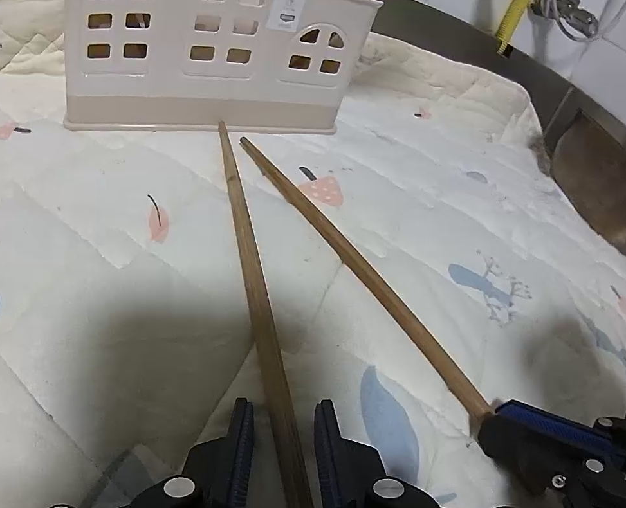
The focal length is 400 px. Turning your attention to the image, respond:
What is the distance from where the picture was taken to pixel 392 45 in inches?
14.19

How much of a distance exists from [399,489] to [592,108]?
0.638 meters

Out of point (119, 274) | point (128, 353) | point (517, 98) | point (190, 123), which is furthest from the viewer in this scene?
point (517, 98)

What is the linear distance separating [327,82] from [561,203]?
0.918 feet

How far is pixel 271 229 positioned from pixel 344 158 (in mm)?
98

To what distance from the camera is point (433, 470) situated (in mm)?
120

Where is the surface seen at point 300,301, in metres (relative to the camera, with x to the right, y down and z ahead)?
(-0.005, 0.019, 0.159)

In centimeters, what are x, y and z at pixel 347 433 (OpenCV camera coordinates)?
(1.2, 6.0, 12.3)

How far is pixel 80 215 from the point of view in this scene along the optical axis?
16.0 cm

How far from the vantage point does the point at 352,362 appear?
5.69 inches

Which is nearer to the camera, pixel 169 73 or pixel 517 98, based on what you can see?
pixel 169 73

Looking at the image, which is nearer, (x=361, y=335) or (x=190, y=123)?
(x=361, y=335)

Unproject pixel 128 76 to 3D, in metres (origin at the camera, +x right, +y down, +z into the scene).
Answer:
(-0.106, -0.110, 0.201)

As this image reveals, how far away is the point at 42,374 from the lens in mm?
104

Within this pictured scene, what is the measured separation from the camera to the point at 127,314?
0.132 meters

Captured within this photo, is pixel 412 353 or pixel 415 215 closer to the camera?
pixel 412 353

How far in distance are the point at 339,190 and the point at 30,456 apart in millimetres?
198

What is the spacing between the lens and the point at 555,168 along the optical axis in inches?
15.58

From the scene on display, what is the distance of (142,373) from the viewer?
11.7 centimetres

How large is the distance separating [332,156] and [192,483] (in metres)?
0.219

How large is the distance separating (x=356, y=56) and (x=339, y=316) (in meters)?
0.183

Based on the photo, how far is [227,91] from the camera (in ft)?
0.750

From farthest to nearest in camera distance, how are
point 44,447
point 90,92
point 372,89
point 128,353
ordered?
point 372,89
point 90,92
point 128,353
point 44,447
